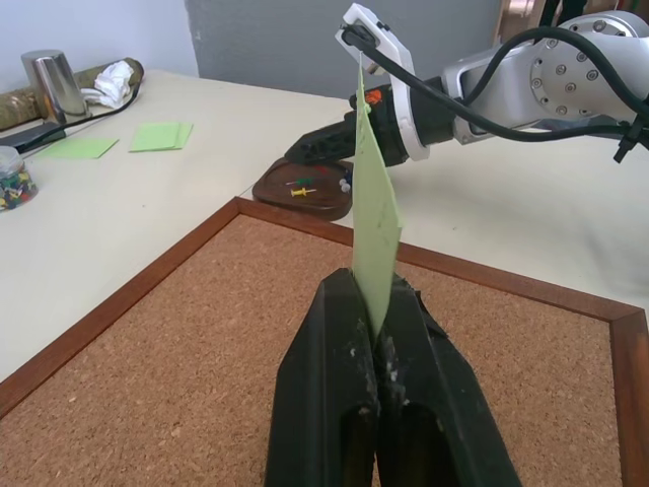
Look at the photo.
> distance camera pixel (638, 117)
About 216 mm.
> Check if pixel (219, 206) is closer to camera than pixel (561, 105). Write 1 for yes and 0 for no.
0
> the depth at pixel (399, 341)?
About 65 mm.
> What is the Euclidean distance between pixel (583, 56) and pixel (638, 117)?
About 45 mm.
